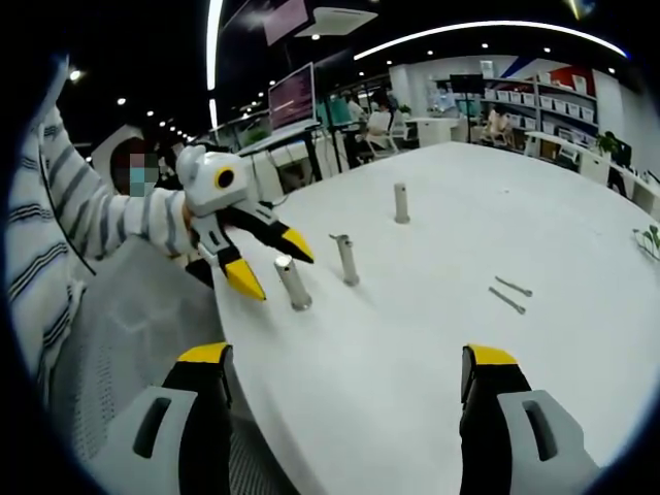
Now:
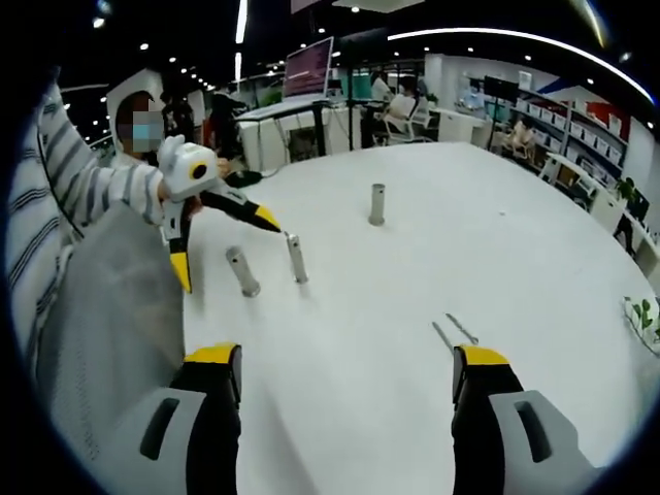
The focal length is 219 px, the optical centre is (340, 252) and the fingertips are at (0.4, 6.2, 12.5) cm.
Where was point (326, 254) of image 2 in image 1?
[367, 256]
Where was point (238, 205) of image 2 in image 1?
[266, 226]
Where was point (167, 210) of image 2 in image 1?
[199, 226]
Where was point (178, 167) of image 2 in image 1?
[201, 176]
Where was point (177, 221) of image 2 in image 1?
[217, 233]
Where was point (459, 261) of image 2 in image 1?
[487, 236]
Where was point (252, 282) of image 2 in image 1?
[302, 293]
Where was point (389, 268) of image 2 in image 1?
[431, 255]
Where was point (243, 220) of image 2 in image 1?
[271, 245]
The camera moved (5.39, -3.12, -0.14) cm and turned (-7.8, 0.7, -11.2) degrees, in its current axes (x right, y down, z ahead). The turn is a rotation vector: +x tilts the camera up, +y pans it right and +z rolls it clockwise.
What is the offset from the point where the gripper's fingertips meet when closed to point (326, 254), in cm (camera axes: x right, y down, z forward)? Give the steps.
Match in image 1: (367, 256)
Lens distortion: small
With the camera's turn undone = (367, 256) rotated by (7.8, -0.7, 11.2) degrees = (366, 231)
Parallax in x = 366 - 326 = 40 px
Pixels from centre = 366 - 340 = 26 px
Depth = (focal length * move right - pixels from centre * move ahead) / parallax = (219 * 5.39 - 26 * (-0.14)) / 40 = (1180.41 - (-3.64)) / 40 = 1184.05 / 40 = 29.6 cm
Right of the camera = (x - centre x) * depth / focal length = (326 - 340) * 29.6 / 219 = -1.9 cm
Down from the camera = (y - centre y) * depth / focal length = (254 - 252) * 29.6 / 219 = 0.3 cm
Offset = (right, down, depth) - fingertips = (-1.9, 0.3, 29.6) - (0.4, 6.2, 12.5) = (-2.3, -5.9, 17.1) cm
Is that point where the fingertips would close? no
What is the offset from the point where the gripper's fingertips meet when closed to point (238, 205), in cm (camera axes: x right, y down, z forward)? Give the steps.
Match in image 1: (266, 226)
Lens distortion: too large to triangulate
Depth ~ 28.2 cm
Right of the camera ~ -14.4 cm
Down from the camera ~ -6.6 cm
Offset = (right, down, depth) - fingertips = (-14.4, -6.6, 28.2) - (0.4, 6.2, 12.5) = (-14.8, -12.8, 15.7) cm
Is that point where the fingertips would close? no
